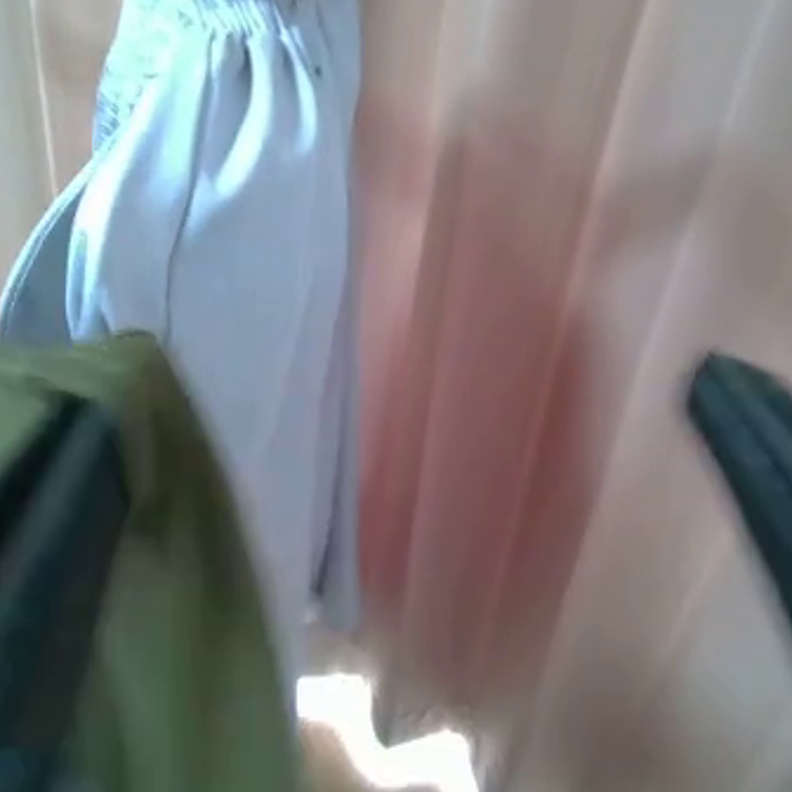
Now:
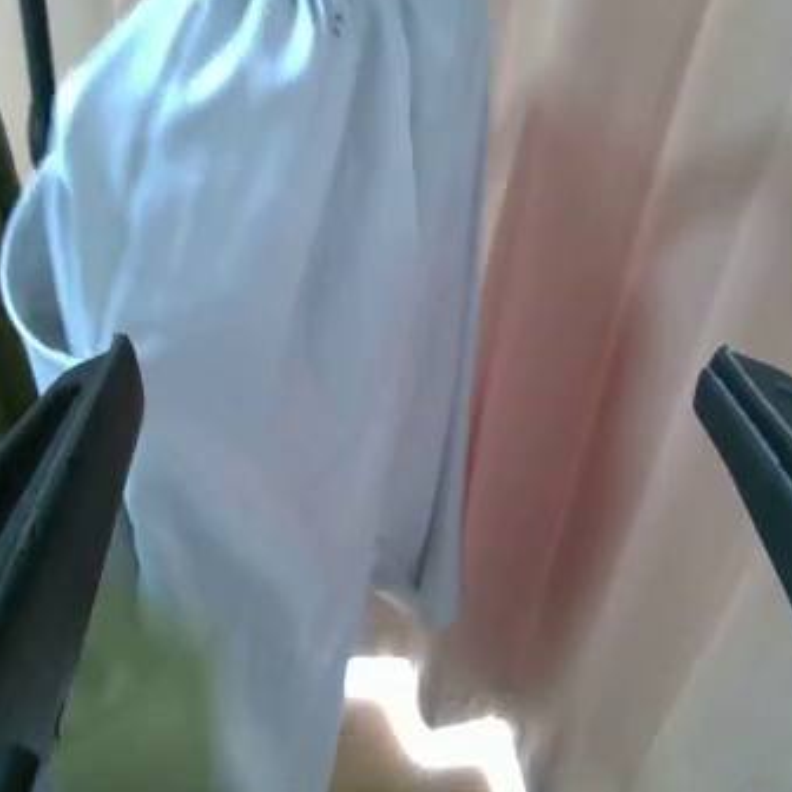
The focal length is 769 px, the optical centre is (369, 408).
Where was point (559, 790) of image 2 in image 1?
out of view
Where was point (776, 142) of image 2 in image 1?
[713, 159]
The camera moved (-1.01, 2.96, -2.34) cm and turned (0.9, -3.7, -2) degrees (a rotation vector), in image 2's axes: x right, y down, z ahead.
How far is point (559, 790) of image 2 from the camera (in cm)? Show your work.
In image 1: out of view, so can't triangulate
Depth ≈ 89.1 cm
